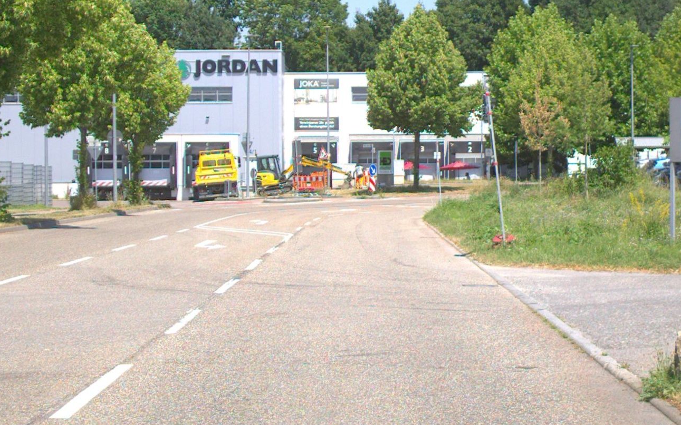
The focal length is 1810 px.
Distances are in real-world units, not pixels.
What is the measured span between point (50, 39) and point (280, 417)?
34.3 m

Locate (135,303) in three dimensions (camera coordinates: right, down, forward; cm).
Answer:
(-235, 103, 2076)

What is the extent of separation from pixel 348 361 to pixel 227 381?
1.72 metres

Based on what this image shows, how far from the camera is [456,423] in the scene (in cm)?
1102

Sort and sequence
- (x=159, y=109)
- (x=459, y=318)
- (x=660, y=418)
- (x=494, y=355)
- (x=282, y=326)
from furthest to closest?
(x=159, y=109) → (x=459, y=318) → (x=282, y=326) → (x=494, y=355) → (x=660, y=418)

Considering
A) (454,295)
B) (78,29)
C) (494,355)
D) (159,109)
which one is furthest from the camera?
(159,109)

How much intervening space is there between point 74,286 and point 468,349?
9179 millimetres

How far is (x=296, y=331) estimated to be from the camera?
17422 mm

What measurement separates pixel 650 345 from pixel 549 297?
6.78m

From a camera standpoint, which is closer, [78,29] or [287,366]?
[287,366]

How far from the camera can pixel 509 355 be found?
1550cm

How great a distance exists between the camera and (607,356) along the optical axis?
1506cm

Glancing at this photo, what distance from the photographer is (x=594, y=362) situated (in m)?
14.9

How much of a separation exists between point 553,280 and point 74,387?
15.0 metres

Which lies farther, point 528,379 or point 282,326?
point 282,326

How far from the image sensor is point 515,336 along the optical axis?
17309 mm

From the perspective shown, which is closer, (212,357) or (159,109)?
(212,357)

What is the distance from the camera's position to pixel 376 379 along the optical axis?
13284 mm

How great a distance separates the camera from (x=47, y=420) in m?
10.9

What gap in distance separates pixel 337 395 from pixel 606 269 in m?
15.9

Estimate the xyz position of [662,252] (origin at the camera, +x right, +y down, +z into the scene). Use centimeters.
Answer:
(502, 62, 2814)

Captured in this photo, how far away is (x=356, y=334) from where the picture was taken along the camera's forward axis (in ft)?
56.4

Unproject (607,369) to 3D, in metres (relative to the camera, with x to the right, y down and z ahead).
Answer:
(2.13, 1.24, 14.40)
